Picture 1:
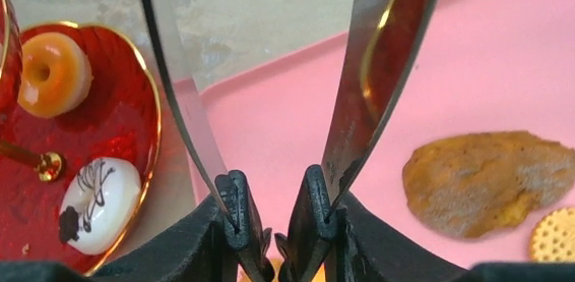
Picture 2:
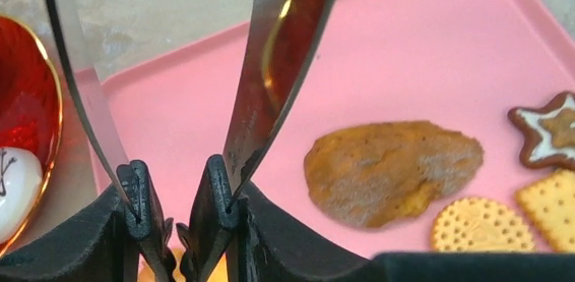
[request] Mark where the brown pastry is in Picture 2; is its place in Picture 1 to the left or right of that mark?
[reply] right
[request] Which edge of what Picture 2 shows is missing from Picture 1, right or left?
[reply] right
